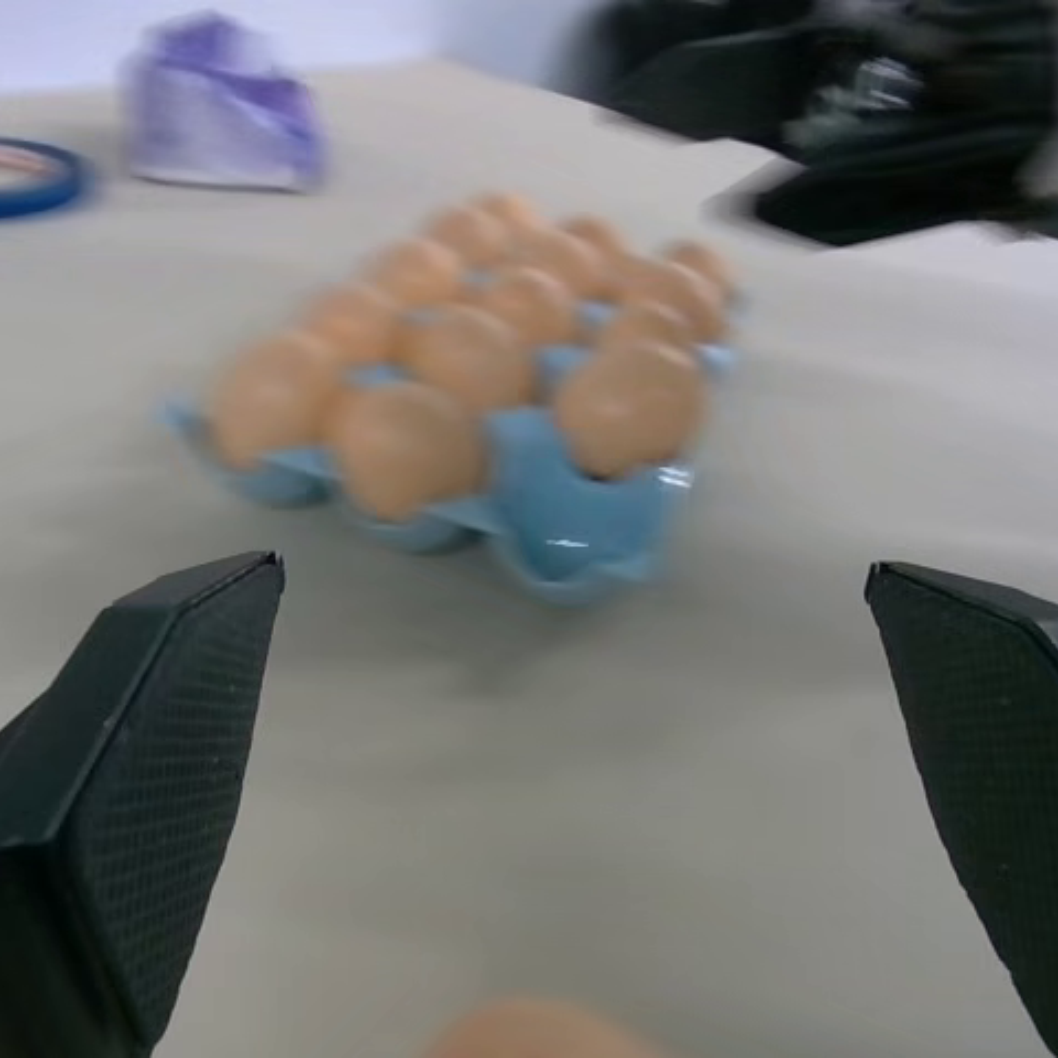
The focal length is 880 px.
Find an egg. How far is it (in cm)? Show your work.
Position in the image: (408, 446)
Edge pixels: (337, 465), (482, 433)
Apparent size = sqrt((482 - 337)^2 + (465 - 433)^2) = 148 px
True size: about 4.2 cm
Depth = focal length * true size / apparent size = 880 * 4.2 / 148 = 25.0 cm
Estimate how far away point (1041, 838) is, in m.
0.07
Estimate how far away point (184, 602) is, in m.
0.08
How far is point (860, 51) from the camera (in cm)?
25.0
